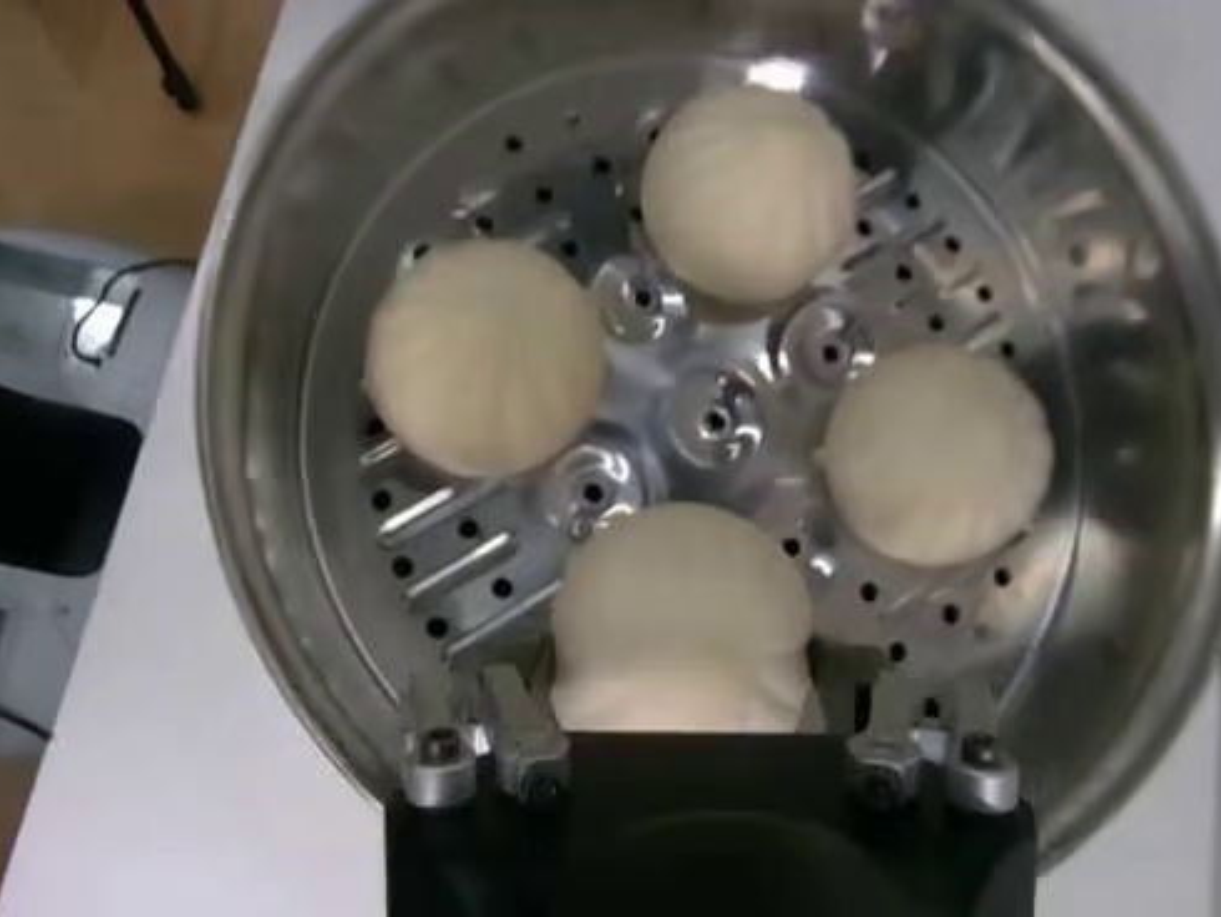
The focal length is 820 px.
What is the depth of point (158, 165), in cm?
122.0
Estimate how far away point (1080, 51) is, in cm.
24.3
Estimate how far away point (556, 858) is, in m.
0.13
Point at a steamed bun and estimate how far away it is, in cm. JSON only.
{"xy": [482, 365], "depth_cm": 24.7}
